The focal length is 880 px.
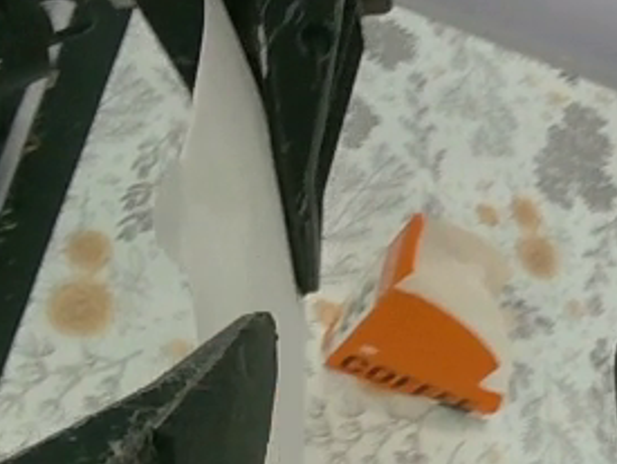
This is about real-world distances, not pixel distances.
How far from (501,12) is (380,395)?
0.441 m

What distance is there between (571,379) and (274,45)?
1.758ft

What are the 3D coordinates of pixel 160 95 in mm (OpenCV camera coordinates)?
(-106, -101, 676)

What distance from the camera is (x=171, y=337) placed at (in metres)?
0.592

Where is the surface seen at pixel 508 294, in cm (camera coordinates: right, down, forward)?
(15.9, 5.0, 68.5)

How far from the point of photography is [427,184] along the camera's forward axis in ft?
2.333

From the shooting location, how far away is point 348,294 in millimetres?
644

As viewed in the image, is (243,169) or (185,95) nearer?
(243,169)

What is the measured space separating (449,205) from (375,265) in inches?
6.59

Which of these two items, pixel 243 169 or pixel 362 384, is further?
pixel 362 384

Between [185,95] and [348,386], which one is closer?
[348,386]

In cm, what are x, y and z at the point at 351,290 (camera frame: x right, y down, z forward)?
(3.3, 4.3, 64.7)

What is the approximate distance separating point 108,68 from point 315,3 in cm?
51.1

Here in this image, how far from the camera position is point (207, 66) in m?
0.188

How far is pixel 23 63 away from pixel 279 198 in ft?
1.098

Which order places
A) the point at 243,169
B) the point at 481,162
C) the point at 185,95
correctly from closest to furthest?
the point at 243,169, the point at 185,95, the point at 481,162

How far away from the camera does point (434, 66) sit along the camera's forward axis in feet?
2.542

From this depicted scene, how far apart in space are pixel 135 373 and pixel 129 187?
0.134 m

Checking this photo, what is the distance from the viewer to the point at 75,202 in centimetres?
61.6

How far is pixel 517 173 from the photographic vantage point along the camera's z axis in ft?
2.453

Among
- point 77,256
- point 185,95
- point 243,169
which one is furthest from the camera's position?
point 185,95

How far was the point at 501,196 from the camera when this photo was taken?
2.396ft

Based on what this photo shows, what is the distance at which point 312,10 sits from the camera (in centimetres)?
19.2
